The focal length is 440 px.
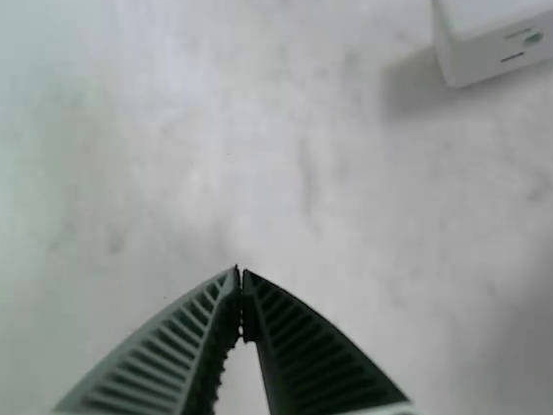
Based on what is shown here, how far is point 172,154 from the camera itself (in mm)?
167

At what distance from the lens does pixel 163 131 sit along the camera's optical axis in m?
0.17

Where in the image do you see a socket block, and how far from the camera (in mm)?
(507, 24), 123 mm

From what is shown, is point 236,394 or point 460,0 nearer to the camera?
point 460,0

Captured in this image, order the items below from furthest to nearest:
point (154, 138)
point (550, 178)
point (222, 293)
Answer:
1. point (154, 138)
2. point (550, 178)
3. point (222, 293)

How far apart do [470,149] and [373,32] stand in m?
0.05

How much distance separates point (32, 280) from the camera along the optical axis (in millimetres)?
172

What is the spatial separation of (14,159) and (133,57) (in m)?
0.06

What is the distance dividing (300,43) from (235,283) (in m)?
0.09

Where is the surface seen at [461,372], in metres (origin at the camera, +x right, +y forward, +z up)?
(0.059, 0.144, -0.052)

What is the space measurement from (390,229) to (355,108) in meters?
0.04

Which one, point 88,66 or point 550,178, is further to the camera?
point 88,66

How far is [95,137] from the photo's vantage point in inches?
6.81

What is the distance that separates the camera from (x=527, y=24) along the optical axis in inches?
4.86

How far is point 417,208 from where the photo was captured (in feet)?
0.49

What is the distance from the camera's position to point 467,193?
0.483 feet

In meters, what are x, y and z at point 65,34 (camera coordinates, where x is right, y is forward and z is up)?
(-0.086, 0.179, 0.070)

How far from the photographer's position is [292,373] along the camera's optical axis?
0.09 m
